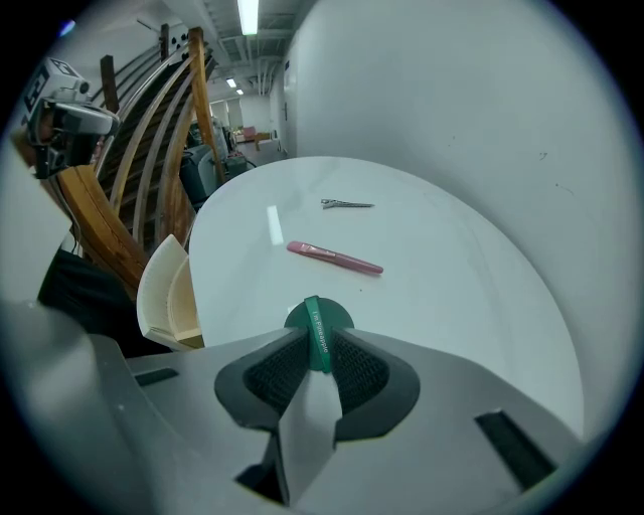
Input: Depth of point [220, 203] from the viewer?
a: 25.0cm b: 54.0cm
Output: a
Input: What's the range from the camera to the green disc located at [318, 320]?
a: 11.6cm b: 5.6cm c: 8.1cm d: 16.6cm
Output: a
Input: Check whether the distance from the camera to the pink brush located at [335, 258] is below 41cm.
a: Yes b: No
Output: a
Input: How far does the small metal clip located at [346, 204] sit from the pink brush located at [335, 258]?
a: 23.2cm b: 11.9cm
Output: b
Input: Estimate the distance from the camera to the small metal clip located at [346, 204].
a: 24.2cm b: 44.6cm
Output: a
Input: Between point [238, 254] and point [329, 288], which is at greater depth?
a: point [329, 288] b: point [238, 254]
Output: b
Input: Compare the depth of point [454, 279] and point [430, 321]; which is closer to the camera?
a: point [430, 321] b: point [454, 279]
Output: a
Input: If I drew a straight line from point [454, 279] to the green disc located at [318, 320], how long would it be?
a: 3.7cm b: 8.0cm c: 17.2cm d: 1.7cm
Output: c
